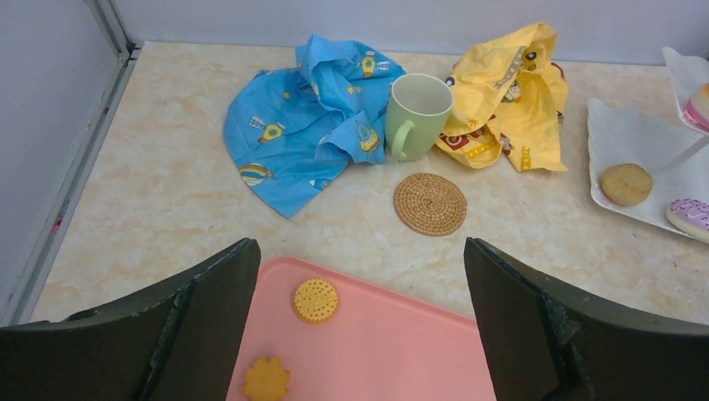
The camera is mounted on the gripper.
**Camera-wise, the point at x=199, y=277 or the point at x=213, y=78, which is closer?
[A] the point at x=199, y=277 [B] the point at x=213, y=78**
A

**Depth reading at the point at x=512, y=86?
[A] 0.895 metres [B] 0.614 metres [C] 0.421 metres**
B

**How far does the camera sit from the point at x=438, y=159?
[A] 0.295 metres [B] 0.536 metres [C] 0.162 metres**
B

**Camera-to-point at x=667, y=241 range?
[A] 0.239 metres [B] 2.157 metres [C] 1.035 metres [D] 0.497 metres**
D

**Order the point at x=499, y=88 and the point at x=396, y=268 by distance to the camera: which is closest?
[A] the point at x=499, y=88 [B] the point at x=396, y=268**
B

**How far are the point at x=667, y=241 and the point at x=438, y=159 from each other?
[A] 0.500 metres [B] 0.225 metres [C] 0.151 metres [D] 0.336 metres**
D

